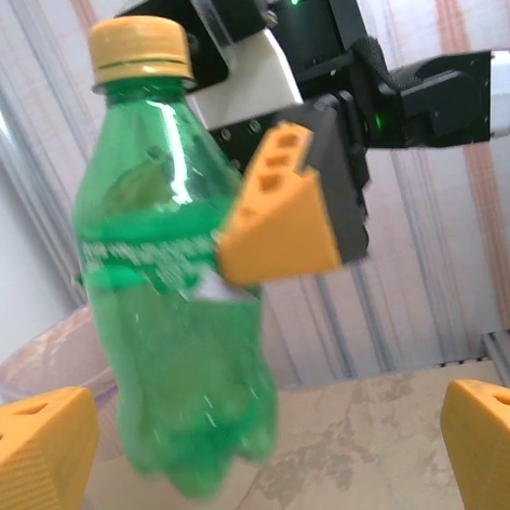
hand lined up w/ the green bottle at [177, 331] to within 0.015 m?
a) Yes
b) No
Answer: b
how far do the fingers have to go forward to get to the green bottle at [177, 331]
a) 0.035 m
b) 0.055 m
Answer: a
